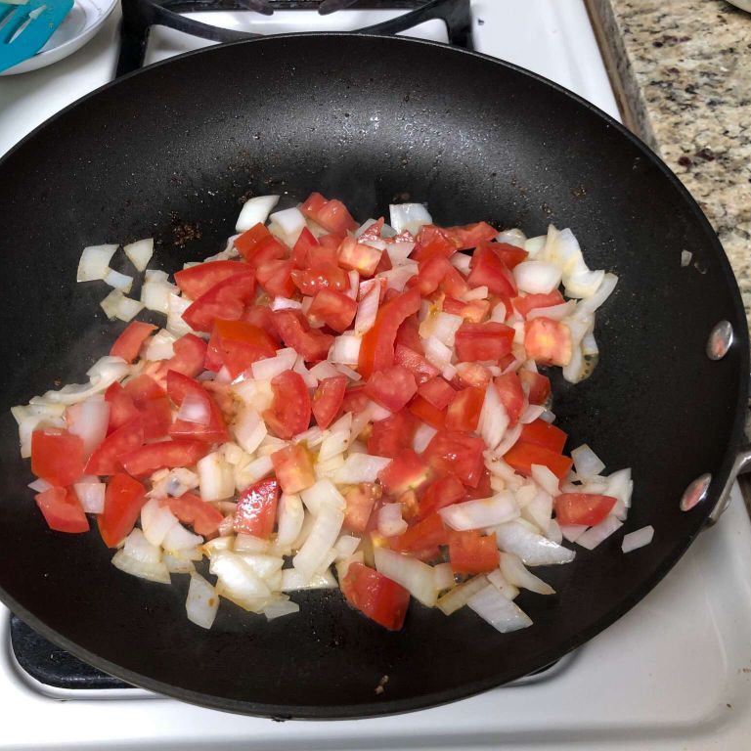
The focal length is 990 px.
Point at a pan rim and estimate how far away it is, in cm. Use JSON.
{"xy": [379, 705], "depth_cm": 29.0}
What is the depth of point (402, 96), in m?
0.436
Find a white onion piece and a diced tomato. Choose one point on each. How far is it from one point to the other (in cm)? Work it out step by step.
White onion piece: pixel (481, 511), depth ≈ 35.2 cm
Diced tomato: pixel (164, 456), depth ≈ 36.5 cm
Difference in the image plane ≈ 11.7 cm
Depth difference = 36.5 - 35.2 = 1.3 cm
Distance = sqrt(difference in the image plane^2 + depth difference^2) = sqrt(11.7^2 + 1.3^2) = 11.8 cm
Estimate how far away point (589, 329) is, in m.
0.394
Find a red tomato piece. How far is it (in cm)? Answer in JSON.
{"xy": [385, 332], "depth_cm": 38.0}
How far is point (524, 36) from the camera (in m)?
0.478
